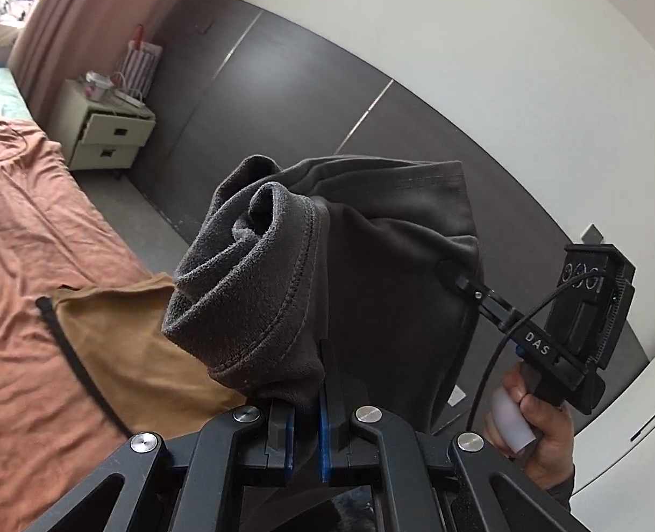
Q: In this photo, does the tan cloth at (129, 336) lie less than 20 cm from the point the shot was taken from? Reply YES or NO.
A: NO.
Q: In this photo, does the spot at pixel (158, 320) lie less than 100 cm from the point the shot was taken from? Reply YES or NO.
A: YES.
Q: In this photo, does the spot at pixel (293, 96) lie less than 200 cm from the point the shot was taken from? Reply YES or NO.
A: YES.
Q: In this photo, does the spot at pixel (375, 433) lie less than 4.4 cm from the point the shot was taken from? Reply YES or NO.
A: NO.
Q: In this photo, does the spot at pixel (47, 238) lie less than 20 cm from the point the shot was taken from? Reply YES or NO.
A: NO.
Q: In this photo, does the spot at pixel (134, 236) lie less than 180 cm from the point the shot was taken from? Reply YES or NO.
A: YES.
